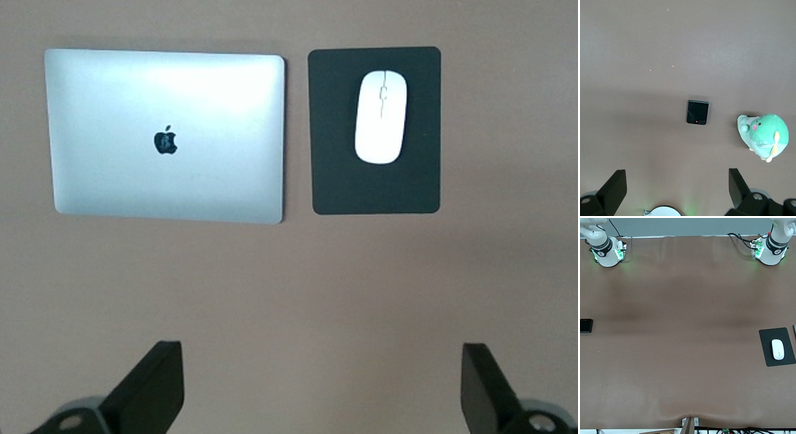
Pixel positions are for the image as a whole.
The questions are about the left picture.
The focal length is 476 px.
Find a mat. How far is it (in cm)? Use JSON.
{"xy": [337, 183], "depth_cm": 61.2}
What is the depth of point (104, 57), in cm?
59.0
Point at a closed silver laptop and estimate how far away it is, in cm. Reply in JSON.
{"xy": [164, 134], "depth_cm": 60.2}
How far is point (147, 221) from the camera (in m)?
0.628
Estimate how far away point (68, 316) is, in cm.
65.4
